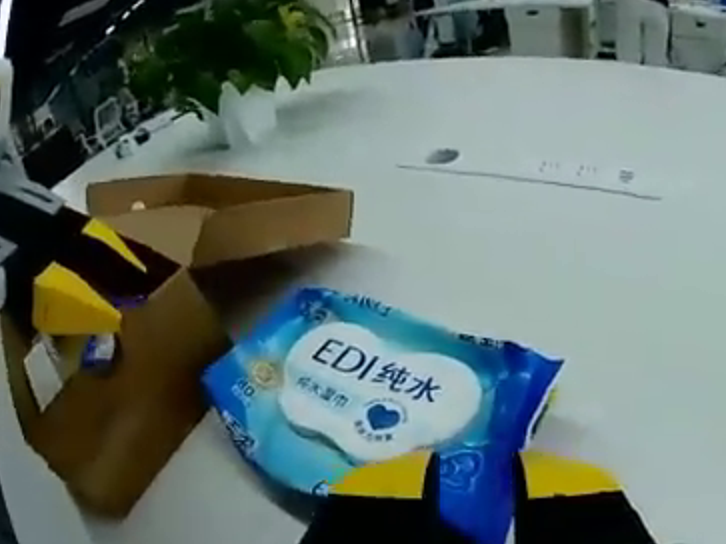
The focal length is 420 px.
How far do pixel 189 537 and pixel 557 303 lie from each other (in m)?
0.280

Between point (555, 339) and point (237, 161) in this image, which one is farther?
point (237, 161)

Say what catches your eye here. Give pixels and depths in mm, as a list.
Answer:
- open brown cardboard shoe box [133,367]: 221 mm
- potted plant [233,37]: 608 mm
- socket strip [533,173]: 397 mm

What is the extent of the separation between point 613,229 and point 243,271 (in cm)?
33.4

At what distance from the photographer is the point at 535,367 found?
7.07 inches

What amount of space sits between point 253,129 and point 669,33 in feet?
8.253

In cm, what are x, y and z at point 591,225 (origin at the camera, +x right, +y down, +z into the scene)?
(18.6, -4.0, 30.9)

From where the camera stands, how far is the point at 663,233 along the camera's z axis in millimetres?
275

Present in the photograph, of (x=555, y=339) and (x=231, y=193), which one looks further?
(x=231, y=193)

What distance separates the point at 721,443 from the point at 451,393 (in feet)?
0.482

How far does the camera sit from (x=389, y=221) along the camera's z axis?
1.295 feet

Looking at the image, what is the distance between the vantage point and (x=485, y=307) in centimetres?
27.4

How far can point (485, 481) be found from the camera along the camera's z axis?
0.149 metres

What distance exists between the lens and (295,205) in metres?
0.292

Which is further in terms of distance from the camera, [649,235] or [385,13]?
[385,13]

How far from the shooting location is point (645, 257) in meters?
0.263

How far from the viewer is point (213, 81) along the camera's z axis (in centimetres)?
59.7

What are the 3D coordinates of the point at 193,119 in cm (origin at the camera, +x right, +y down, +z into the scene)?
(-56.5, -46.7, 120.8)
